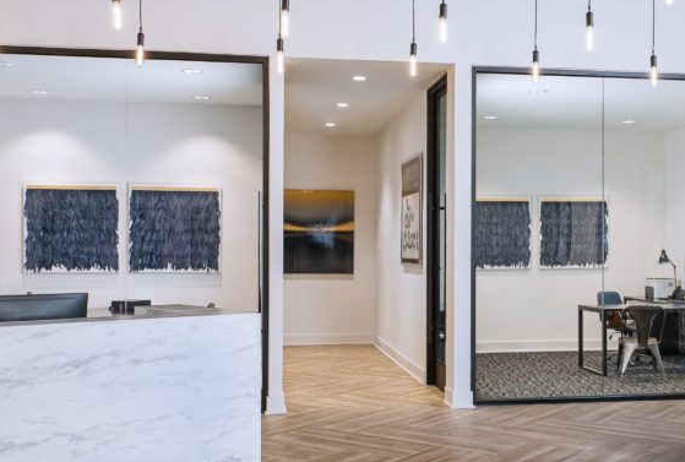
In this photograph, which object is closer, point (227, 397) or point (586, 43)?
point (227, 397)

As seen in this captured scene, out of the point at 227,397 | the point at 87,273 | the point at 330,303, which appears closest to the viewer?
the point at 227,397

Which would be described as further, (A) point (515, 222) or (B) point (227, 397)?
(A) point (515, 222)

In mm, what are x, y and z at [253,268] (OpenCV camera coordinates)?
(-654, 285, 6557)

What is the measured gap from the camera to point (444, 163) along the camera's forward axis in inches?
295

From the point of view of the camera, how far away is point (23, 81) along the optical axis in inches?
248

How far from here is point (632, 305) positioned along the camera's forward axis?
22.1 ft

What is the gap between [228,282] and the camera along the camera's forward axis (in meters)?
6.52

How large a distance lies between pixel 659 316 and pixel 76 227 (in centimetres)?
449

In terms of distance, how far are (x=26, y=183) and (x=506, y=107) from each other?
354 centimetres

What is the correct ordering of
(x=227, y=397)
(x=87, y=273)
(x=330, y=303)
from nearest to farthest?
1. (x=227, y=397)
2. (x=87, y=273)
3. (x=330, y=303)

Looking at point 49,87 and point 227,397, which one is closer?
point 227,397

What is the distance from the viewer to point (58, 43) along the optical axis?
6.31 meters

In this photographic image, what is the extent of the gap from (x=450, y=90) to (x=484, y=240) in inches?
47.4

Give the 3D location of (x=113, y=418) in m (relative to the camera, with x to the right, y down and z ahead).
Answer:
(-0.96, 0.80, 3.77)

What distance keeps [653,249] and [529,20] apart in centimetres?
206

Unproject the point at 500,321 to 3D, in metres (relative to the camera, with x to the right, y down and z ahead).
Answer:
(1.25, 0.71, 6.74)

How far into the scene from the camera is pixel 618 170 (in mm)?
6738

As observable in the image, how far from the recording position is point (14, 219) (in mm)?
6172

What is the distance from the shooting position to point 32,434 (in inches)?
141

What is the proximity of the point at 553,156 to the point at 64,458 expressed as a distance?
4.46 metres

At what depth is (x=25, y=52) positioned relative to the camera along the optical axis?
20.6 ft

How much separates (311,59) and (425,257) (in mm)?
2086
